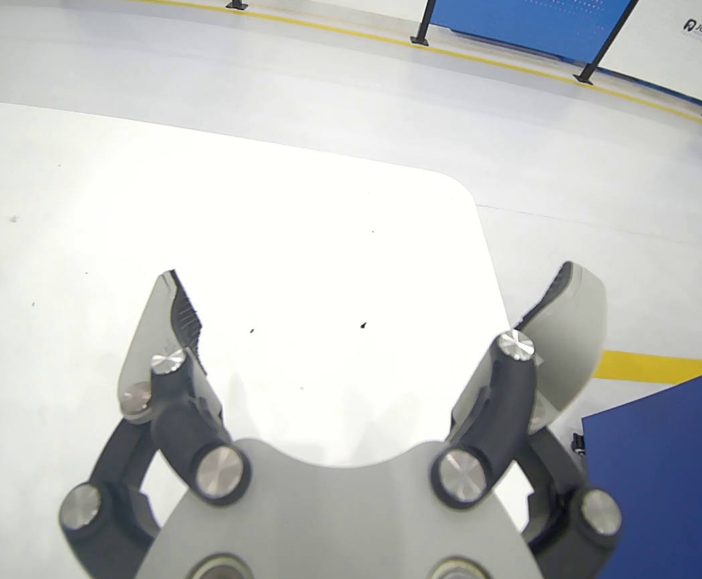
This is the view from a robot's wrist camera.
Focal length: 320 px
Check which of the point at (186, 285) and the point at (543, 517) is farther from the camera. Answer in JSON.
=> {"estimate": "point at (186, 285)"}
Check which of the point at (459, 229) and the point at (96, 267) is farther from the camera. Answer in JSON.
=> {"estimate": "point at (459, 229)"}
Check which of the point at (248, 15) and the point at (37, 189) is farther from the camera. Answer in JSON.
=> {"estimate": "point at (248, 15)"}
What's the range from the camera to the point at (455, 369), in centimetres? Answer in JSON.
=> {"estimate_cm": 27.8}
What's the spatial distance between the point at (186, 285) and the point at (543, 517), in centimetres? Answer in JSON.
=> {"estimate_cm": 28.3}
